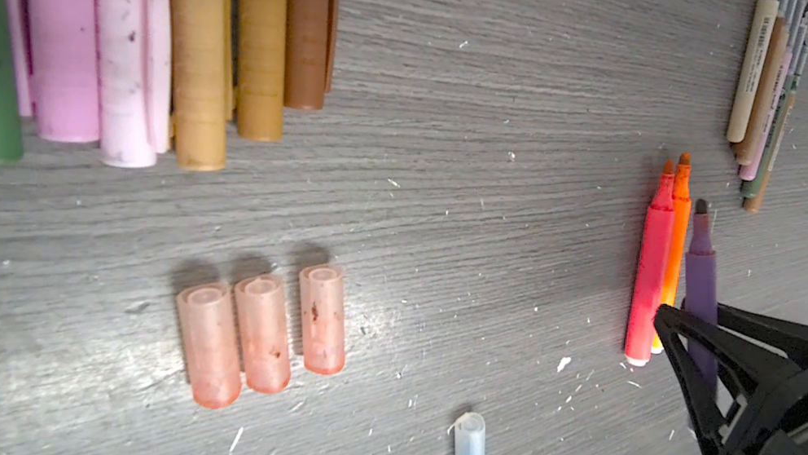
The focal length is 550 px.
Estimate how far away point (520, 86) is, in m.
0.235
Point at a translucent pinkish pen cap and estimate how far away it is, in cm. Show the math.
Position in the image: (208, 326)
Opposite edges: (202, 284), (220, 407)
Size in the image = √((220 − 202)² + (407 − 284)²) = 124 px
True size ≈ 3.8 cm
Depth = focal length × true size / size in the image = 550 × 3.8 / 124 = 16.9 cm
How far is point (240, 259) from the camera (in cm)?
18.3
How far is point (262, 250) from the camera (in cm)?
18.7
